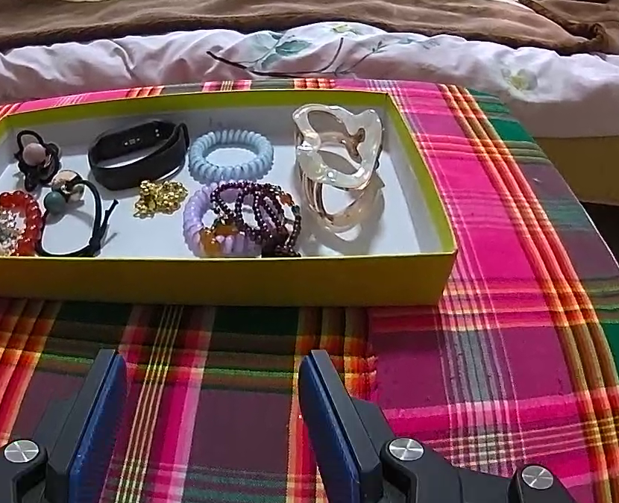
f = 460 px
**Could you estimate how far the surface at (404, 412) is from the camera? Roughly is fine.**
0.17 m

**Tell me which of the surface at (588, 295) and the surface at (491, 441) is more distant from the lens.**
the surface at (588, 295)

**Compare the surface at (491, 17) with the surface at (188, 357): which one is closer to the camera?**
the surface at (188, 357)

